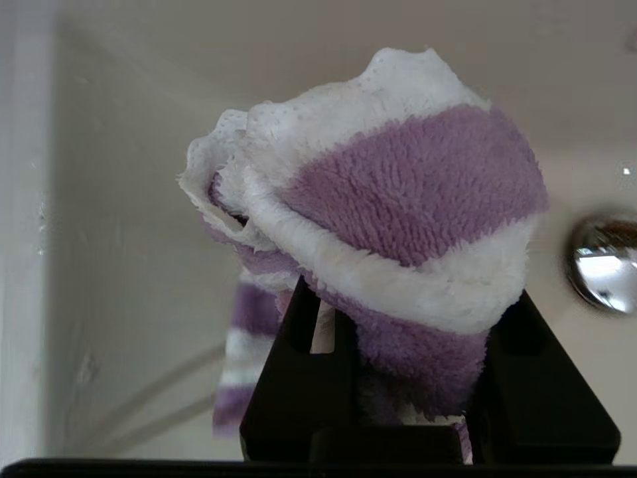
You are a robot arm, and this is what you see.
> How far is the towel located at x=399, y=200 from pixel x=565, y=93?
Approximately 24.4 centimeters
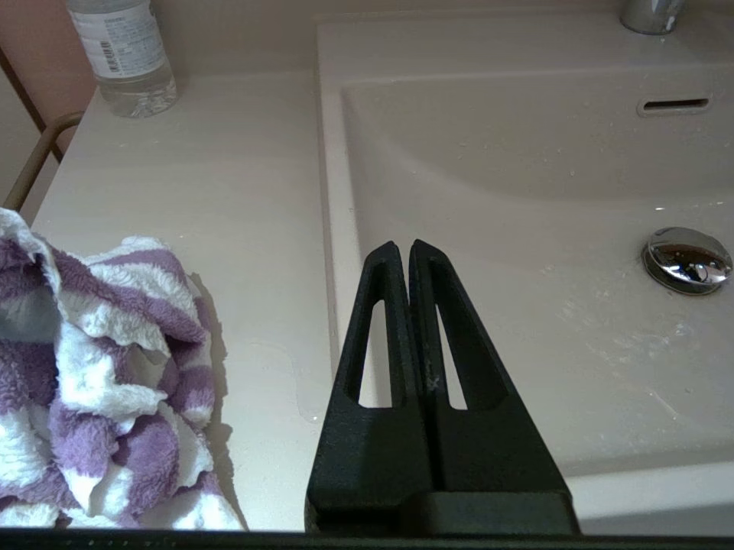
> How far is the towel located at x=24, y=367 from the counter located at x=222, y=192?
Approximately 26.2 centimeters
